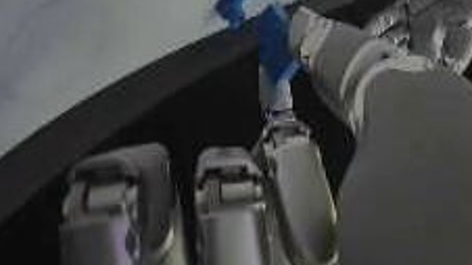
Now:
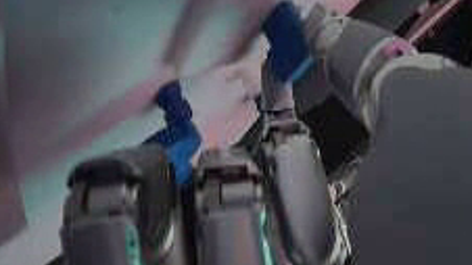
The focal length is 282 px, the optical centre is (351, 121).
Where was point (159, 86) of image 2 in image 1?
out of view
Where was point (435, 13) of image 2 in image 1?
out of view
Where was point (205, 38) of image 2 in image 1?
out of view
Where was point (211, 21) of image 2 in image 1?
out of view
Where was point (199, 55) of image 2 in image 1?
out of view
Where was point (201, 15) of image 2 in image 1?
out of view
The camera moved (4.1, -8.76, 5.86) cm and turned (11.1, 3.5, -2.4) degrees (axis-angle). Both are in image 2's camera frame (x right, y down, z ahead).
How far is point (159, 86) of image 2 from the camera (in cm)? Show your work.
Match in image 1: out of view, so can't triangulate
Depth by eye ≈ 10.9 cm
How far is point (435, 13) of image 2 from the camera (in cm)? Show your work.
Match in image 1: out of view, so can't triangulate
Depth by eye ≈ 143.2 cm
